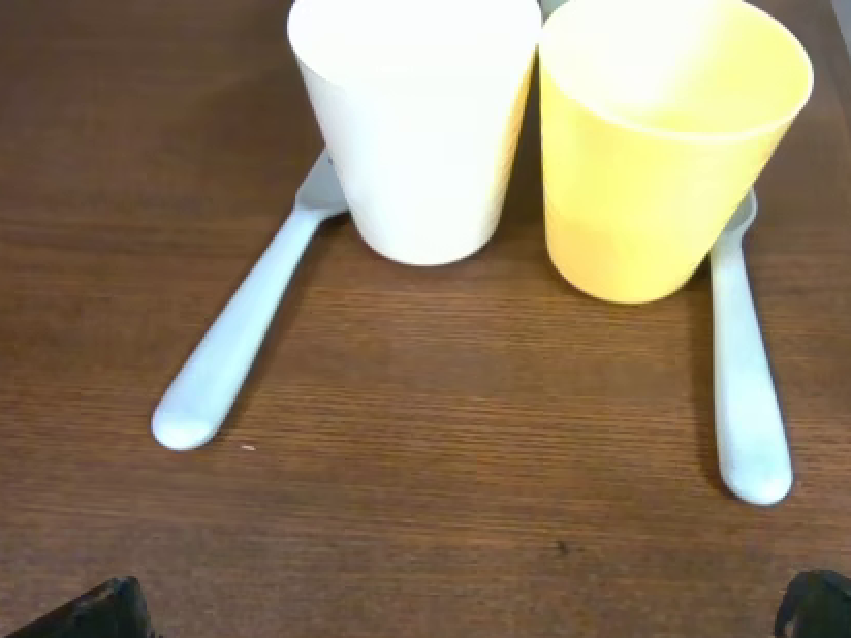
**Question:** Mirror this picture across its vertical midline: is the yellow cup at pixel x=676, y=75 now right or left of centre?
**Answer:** left

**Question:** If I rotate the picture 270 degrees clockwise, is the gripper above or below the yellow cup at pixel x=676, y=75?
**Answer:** below

